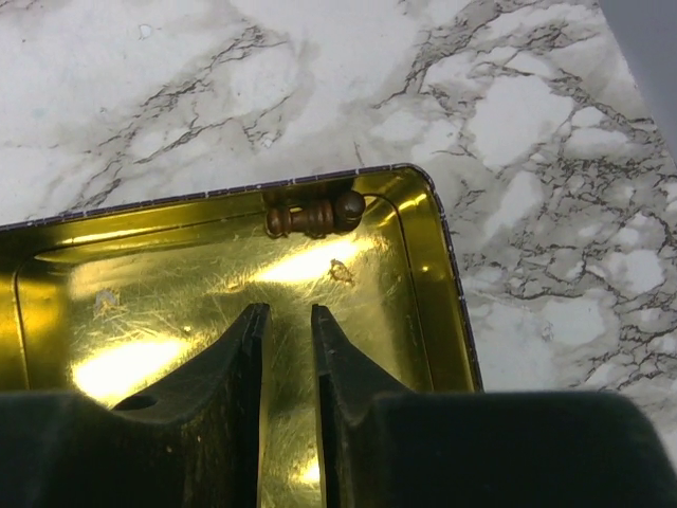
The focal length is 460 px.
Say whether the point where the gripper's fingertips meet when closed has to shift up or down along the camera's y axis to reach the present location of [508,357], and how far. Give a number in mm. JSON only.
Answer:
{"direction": "down", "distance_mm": 29}

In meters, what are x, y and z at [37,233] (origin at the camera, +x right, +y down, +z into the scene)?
(-0.106, -0.007, 0.153)

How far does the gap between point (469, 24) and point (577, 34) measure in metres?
0.059

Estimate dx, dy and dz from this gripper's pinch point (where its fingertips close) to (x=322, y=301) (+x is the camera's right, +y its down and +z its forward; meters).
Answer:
(0.008, 0.001, 0.057)

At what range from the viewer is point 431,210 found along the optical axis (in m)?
0.174

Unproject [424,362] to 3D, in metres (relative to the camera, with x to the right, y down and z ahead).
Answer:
(0.038, 0.048, 0.207)

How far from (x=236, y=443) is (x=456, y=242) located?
0.164 meters

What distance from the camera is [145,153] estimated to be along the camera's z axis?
0.202m

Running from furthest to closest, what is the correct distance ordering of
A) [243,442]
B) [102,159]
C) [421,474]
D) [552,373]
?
[552,373] → [102,159] → [243,442] → [421,474]

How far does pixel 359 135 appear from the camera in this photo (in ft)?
0.720

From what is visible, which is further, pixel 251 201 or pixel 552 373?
pixel 552 373

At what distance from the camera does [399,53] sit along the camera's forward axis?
228 mm

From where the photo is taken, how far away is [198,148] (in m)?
0.206

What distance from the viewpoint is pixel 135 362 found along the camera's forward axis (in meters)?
0.189

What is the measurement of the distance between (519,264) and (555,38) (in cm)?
12.0

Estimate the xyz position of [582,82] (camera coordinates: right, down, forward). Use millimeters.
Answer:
(124, -88, 243)

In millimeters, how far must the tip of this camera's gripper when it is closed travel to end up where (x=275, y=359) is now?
58

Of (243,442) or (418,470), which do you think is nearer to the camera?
(418,470)

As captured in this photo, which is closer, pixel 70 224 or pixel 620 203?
pixel 70 224

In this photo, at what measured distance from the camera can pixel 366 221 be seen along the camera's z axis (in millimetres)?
212

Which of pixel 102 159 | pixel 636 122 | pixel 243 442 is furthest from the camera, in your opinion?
pixel 636 122

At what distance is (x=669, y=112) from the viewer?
26.0 centimetres

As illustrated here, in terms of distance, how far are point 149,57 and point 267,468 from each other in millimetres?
192

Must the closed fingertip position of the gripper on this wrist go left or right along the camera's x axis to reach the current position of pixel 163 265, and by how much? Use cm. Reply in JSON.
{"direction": "left", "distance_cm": 6.0}

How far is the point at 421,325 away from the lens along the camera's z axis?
0.207 meters

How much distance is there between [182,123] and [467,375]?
162 millimetres

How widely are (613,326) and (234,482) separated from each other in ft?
0.706
